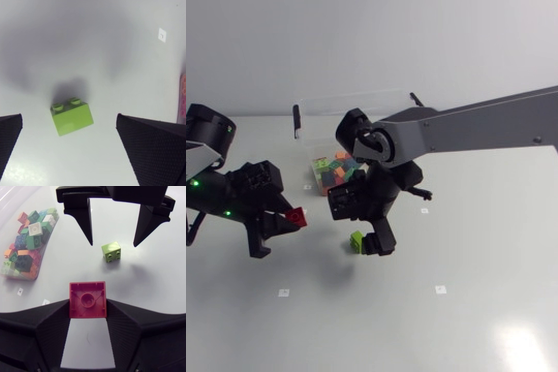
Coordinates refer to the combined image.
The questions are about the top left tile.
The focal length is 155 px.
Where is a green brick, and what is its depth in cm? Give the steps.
Position in the image: (71, 117)
Opposite edges: (54, 120), (89, 109)
Size in pixels = sqrt((89 - 54)^2 + (120 - 109)^2) = 37 px
True size ≈ 3.1 cm
Depth = focal length * true size / size in pixels = 155 * 3.1 / 37 = 13.0 cm
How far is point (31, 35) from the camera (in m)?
0.150
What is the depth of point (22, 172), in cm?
14.3
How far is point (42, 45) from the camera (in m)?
0.152
